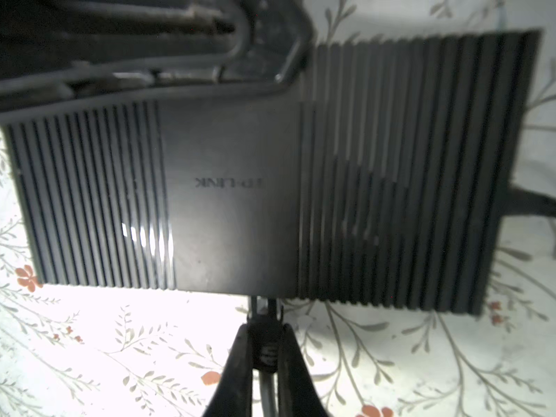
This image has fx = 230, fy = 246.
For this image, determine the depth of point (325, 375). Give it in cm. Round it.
Roughly 11 cm

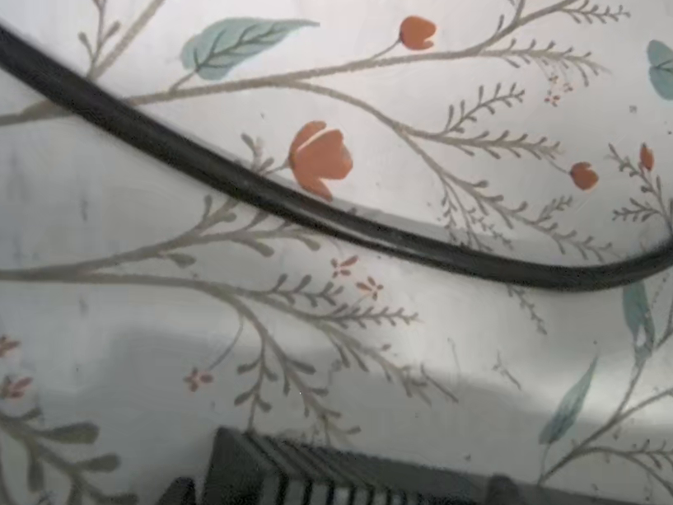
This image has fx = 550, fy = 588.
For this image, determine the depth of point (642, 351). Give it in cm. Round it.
Roughly 16 cm

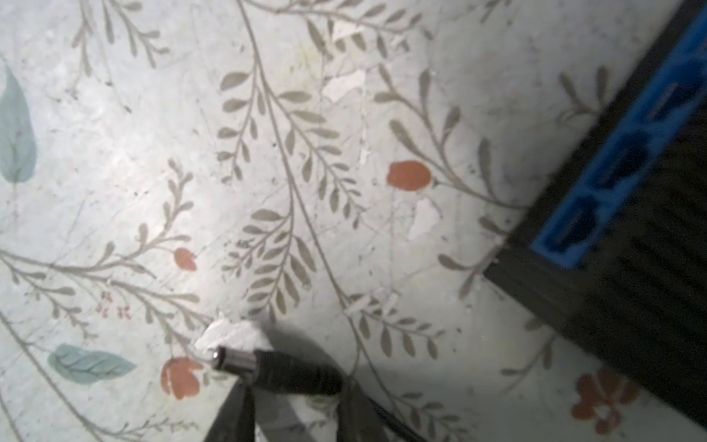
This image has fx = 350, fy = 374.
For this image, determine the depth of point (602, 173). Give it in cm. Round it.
Roughly 8 cm

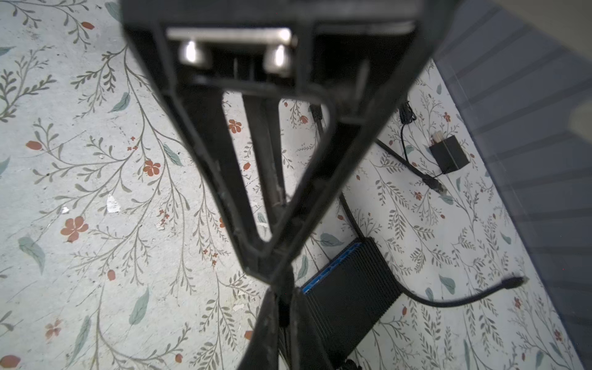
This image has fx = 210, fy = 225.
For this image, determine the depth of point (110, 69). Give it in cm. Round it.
Roughly 22 cm

